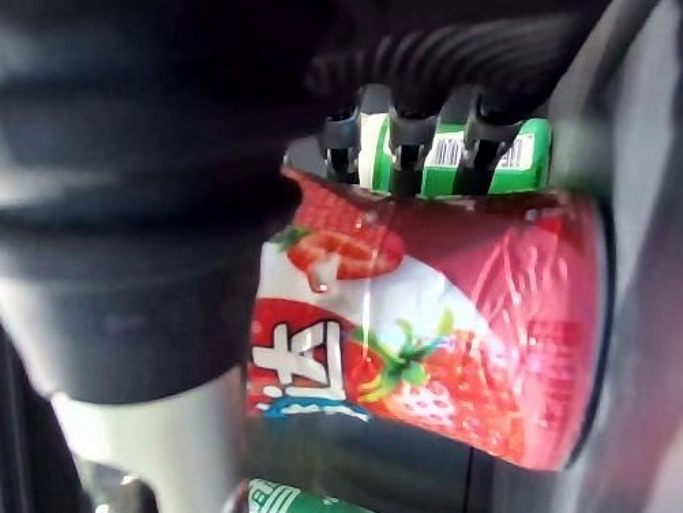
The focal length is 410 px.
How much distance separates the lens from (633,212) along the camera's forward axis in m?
0.068

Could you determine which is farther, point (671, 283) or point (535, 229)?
point (535, 229)

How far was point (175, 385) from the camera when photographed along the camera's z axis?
0.062 meters

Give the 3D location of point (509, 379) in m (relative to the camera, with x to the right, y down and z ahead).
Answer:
(0.034, 0.025, 0.082)

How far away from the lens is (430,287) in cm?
8.8

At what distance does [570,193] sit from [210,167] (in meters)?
0.074

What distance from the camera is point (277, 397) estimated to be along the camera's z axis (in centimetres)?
10.6

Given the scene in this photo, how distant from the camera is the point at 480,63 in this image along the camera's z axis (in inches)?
2.74

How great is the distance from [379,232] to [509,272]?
0.029m

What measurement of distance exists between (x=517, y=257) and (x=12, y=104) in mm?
81

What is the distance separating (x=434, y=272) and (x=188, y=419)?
0.180 feet

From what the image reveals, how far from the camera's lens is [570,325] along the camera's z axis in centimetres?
7.7

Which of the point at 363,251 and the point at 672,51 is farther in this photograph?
the point at 363,251

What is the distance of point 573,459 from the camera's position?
9.1 centimetres

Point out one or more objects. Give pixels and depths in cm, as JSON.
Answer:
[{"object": "can", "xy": [458, 337], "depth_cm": 8.5}]

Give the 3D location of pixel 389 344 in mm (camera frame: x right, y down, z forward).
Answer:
(11, 20, 92)

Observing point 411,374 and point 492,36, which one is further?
point 411,374

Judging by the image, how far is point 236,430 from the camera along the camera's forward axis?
0.072 meters
